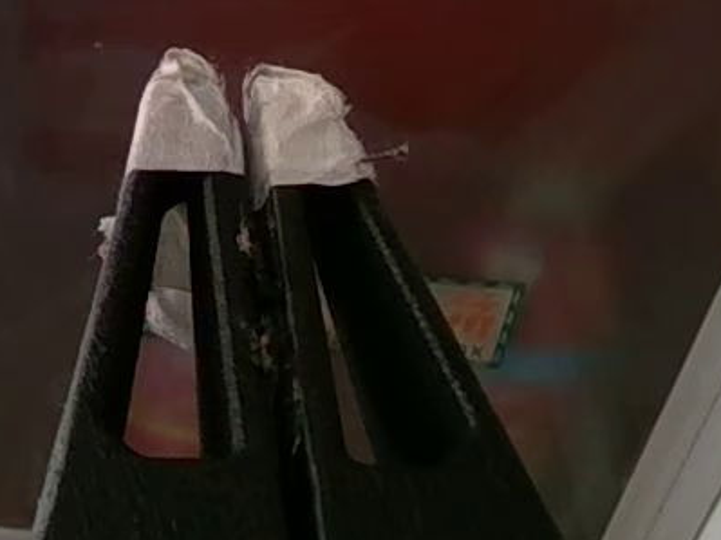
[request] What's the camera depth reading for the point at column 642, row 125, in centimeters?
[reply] roughly 78.0 cm
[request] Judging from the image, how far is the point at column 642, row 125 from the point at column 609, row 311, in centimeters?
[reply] roughly 16.9 cm
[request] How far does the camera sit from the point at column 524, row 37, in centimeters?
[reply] roughly 72.9 cm
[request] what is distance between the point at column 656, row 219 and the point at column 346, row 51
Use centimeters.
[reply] roughly 24.9 cm
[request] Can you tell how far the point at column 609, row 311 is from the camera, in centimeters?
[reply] roughly 89.8 cm
